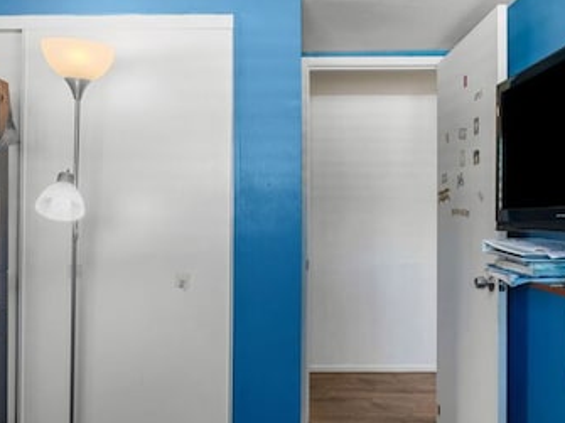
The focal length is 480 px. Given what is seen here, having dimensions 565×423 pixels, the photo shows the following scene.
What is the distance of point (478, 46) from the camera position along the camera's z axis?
6.92ft

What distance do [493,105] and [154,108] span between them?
4.69 ft

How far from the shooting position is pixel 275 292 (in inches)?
81.5

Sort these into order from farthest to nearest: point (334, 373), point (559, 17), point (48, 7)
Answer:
point (334, 373) → point (48, 7) → point (559, 17)

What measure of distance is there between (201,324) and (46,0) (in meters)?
1.60

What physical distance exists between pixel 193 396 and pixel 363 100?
2.64 meters

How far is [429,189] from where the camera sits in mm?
3826

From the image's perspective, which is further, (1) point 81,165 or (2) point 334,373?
(2) point 334,373

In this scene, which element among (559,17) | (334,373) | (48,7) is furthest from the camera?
(334,373)

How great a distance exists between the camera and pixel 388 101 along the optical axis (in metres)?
3.79

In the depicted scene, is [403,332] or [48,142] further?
[403,332]

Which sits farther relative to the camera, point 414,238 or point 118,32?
point 414,238

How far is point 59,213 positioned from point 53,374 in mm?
813

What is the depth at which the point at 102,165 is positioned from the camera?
6.85 ft

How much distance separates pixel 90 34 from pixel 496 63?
1.73 meters

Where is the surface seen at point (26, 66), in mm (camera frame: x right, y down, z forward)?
(-1124, -633, 2089)

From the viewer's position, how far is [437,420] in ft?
8.72

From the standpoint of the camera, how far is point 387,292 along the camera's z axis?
3.80 metres

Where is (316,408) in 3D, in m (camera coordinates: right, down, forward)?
(0.22, 1.27, 3.03)

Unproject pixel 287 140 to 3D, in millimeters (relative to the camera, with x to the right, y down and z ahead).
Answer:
(21, -308, 2097)

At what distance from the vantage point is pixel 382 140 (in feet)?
12.5

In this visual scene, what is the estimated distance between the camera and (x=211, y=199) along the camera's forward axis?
6.83 feet

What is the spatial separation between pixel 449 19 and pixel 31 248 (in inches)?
90.2
